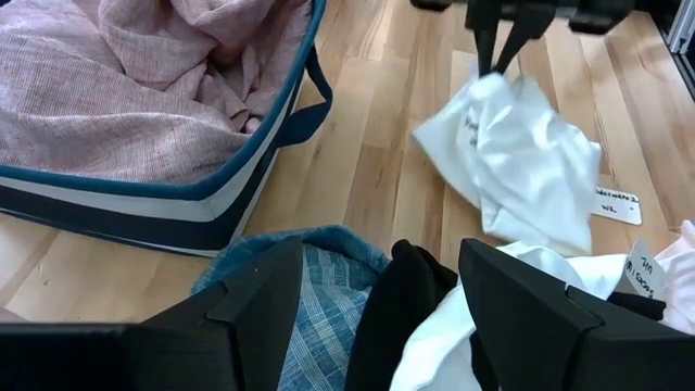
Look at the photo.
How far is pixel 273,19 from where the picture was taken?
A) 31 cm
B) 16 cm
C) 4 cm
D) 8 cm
A) 31 cm
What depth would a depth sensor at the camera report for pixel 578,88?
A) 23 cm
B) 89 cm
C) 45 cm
C) 45 cm
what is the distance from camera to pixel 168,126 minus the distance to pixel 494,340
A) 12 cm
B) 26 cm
A) 12 cm
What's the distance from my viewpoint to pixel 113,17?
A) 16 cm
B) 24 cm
B) 24 cm
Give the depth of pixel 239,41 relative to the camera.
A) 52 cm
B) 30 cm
B) 30 cm
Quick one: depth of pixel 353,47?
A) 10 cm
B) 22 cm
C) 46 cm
C) 46 cm
